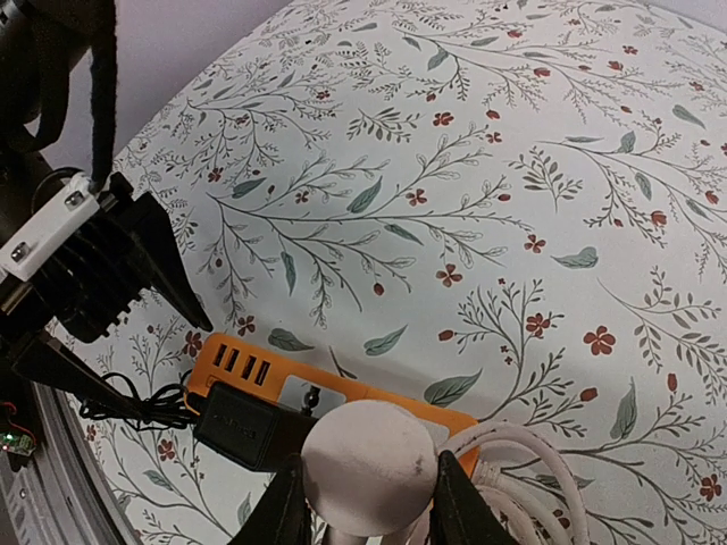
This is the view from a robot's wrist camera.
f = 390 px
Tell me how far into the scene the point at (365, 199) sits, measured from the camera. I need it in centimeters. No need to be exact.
26
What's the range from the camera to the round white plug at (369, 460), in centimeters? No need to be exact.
9
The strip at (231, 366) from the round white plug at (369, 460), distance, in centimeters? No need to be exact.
14
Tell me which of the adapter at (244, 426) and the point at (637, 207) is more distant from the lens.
point at (637, 207)
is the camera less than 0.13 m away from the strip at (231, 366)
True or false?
false
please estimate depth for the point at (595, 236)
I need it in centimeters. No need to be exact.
20
